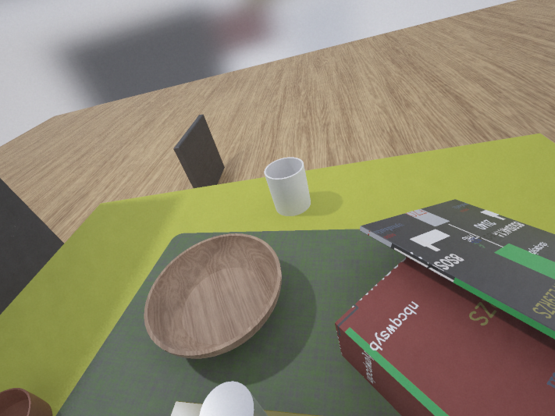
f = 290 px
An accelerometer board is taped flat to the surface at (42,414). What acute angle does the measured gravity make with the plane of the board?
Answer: Approx. 2°
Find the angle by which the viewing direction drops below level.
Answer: Approx. 37°
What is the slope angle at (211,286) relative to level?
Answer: Approx. 0°
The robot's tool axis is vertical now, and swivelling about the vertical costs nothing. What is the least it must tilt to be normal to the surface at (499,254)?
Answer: Approx. 25°
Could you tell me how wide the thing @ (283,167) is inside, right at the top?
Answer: Approx. 4.4 cm
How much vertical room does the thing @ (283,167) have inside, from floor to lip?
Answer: Approx. 5.3 cm
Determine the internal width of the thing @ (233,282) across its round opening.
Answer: Approx. 11.7 cm
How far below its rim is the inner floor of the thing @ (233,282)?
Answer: Approx. 2.8 cm
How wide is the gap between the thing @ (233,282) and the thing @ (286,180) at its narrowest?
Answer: Approx. 7.0 cm
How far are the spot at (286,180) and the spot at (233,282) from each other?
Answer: Approx. 12.2 cm
